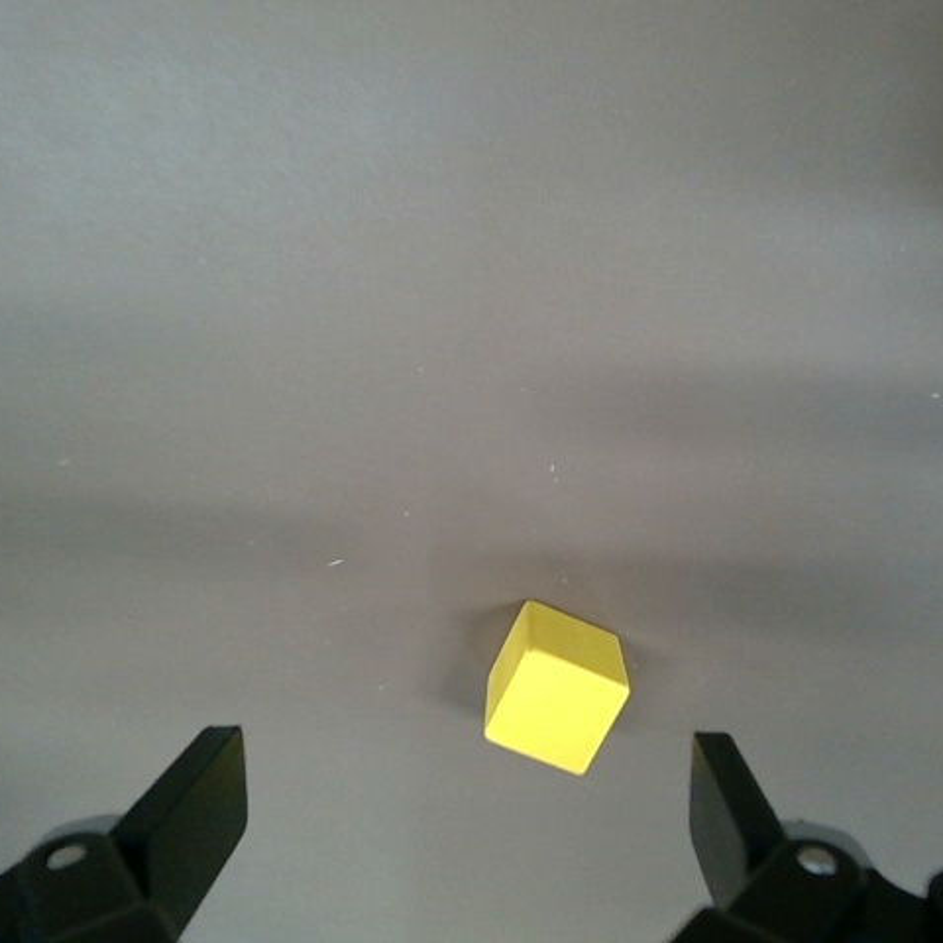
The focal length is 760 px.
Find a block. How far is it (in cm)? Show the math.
Position in the image: (554, 688)
Edge pixels: (530, 756), (585, 621)
Size in pixels = √((585 - 530)² + (756 - 621)²) = 146 px
Physical size ≈ 6.6 cm
Depth = focal length × physical size / size in pixels = 760 × 6.6 / 146 = 34.4 cm
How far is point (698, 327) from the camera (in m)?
0.332
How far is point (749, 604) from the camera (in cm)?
36.9
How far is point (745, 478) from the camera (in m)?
0.351
